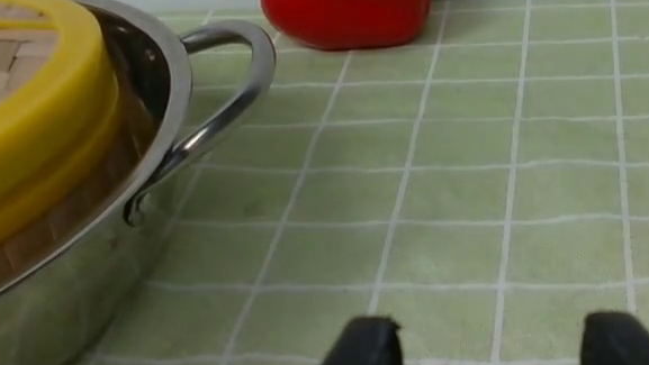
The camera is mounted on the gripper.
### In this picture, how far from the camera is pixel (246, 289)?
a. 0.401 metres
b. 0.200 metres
a. 0.401 metres

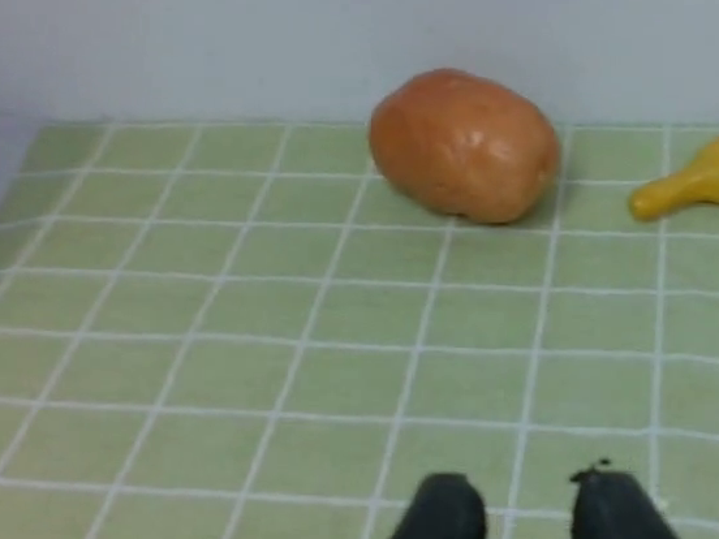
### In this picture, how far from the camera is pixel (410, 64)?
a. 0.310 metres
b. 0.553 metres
b. 0.553 metres

